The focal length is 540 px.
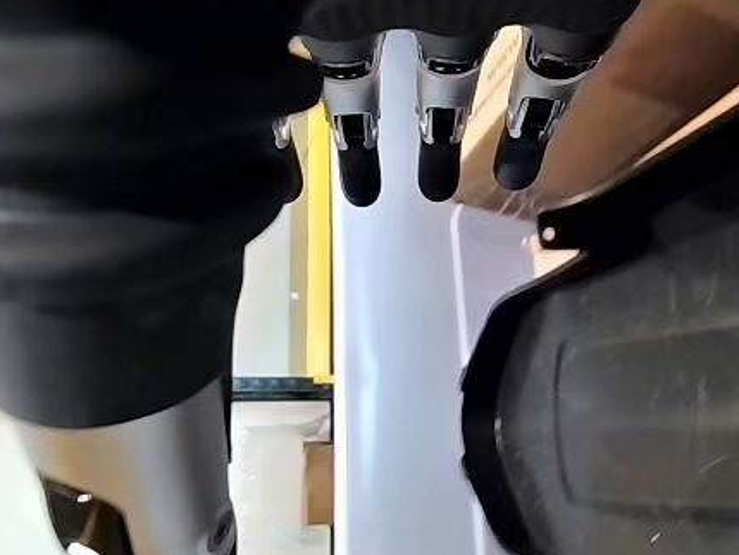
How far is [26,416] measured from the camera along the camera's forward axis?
0.063 metres

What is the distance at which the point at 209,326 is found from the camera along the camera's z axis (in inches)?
2.58

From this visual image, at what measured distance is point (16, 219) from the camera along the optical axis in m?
0.052

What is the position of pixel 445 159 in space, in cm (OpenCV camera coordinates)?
(2.3, -3.6, 16.5)

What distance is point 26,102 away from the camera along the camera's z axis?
0.046 m

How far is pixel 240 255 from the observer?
2.55 inches

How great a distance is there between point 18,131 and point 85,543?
5.5cm

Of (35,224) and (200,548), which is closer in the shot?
(35,224)

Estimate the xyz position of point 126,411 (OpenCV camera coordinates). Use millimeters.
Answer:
(-28, 15, 65)

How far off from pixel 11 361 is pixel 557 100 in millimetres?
119

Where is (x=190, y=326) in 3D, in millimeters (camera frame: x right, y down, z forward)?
(-20, 6, 64)

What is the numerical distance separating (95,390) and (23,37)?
36 millimetres

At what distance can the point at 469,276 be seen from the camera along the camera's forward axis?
0.360 metres

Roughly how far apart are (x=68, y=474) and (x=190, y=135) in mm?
45

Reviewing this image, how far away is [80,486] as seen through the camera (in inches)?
2.75

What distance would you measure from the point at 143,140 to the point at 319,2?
26 mm

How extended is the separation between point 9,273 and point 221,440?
0.036 meters

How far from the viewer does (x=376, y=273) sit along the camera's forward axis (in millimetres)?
361

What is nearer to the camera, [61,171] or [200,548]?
[61,171]

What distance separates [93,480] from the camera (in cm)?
6.9
